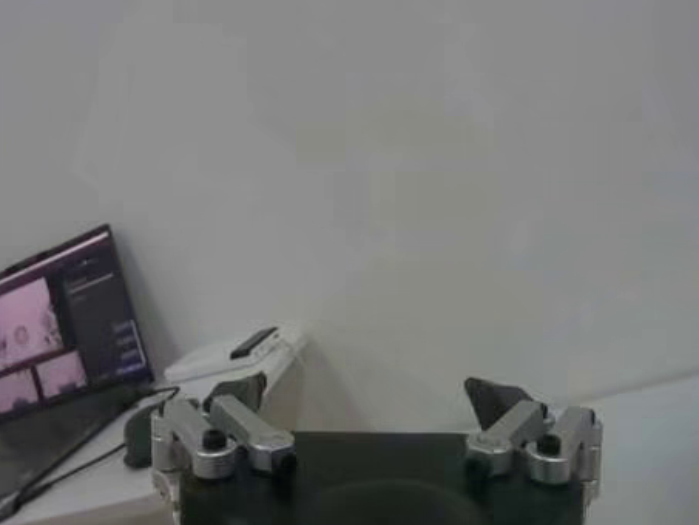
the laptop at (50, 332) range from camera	83.3 cm
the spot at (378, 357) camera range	71.9 cm
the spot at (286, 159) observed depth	69.3 cm
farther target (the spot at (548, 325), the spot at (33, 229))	the spot at (33, 229)
